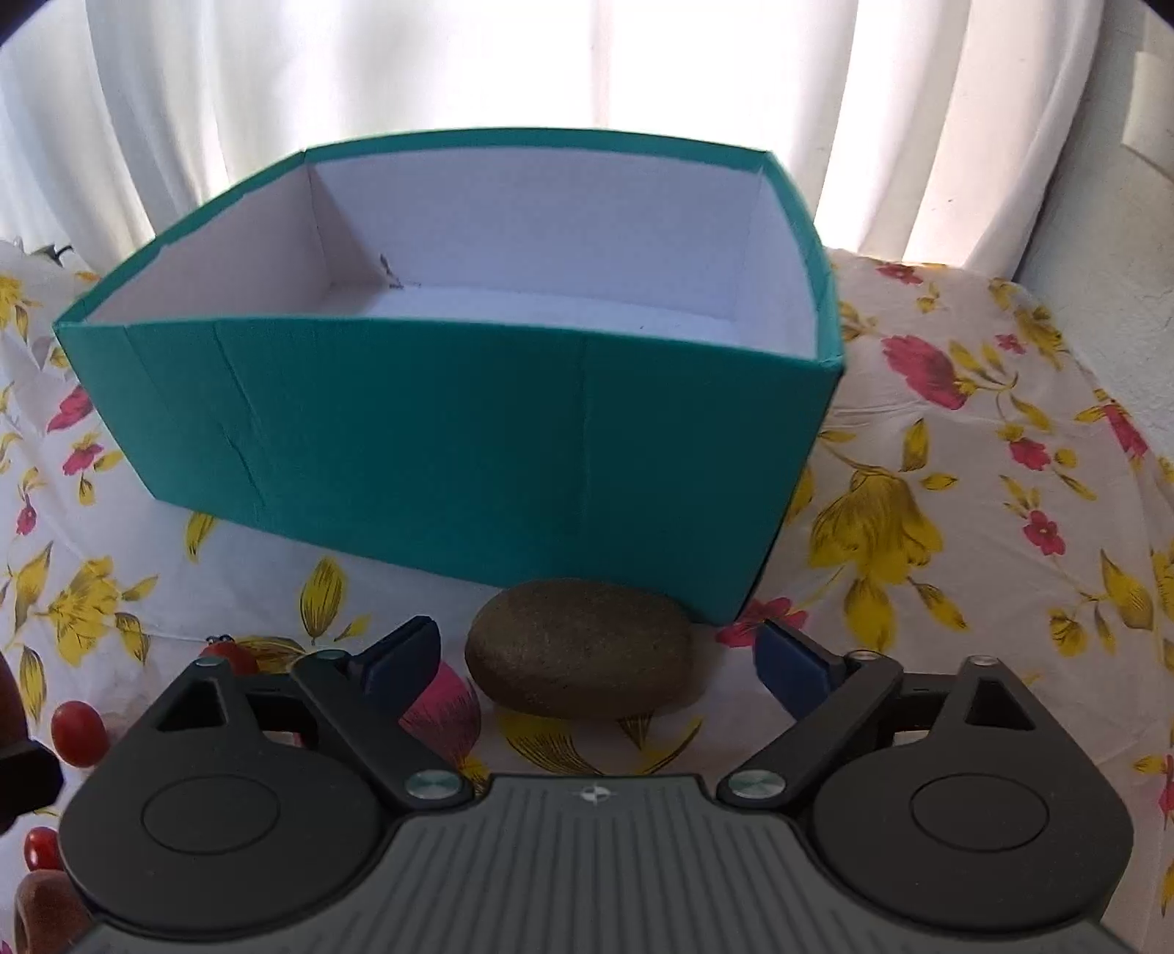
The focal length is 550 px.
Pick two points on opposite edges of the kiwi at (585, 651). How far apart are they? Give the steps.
Real size ≈ 4.2 cm
Edges: (578, 722), (593, 580)
Size in the image = √((593 - 578)² + (722 - 580)²) = 143 px
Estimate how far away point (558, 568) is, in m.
0.171
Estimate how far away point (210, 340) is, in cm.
12.1
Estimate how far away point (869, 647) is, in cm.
17.4
